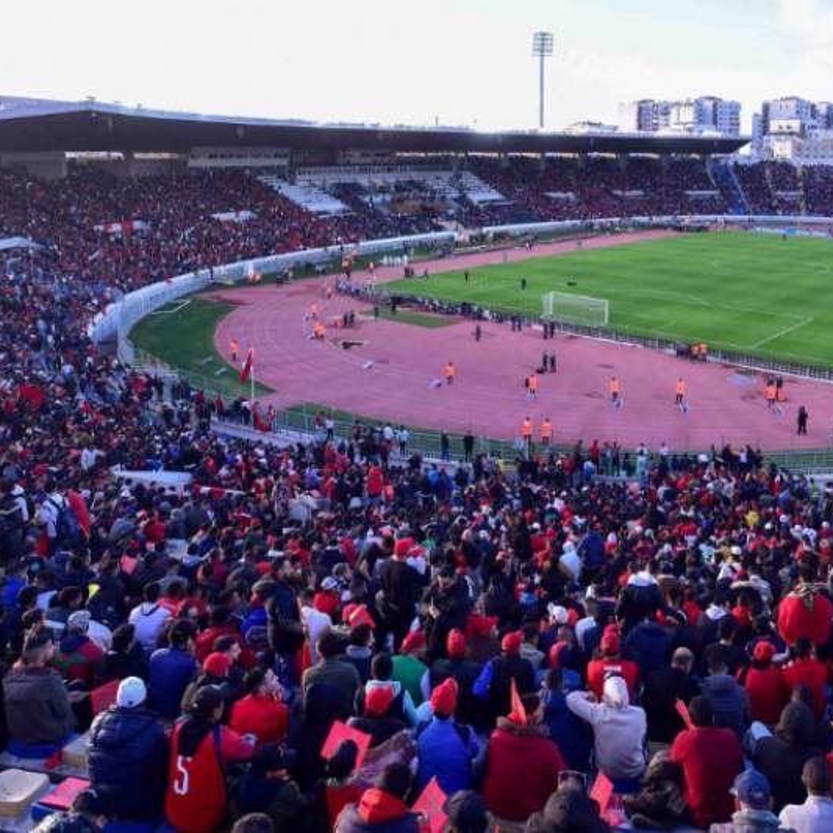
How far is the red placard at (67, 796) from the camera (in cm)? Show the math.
Edge pixels: (48, 810), (85, 779)
Actual span ≈ 32.4 cm
Span in the image = √((85 − 48)² + (810 − 779)²) = 48 px
Focal length ≈ 960 px
Distance = focal length × actual span / span in the image = 960 × 32.4 / 48 = 648.0 cm
